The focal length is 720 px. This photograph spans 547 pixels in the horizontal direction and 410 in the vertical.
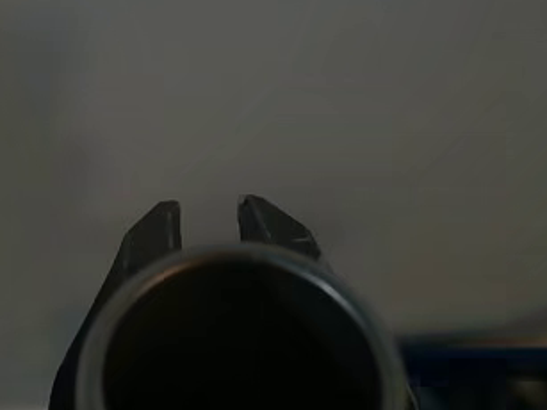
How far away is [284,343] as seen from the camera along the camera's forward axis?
0.069 meters

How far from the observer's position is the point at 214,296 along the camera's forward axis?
66 mm

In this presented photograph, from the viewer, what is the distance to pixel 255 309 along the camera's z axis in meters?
0.068

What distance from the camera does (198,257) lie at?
6.5 centimetres
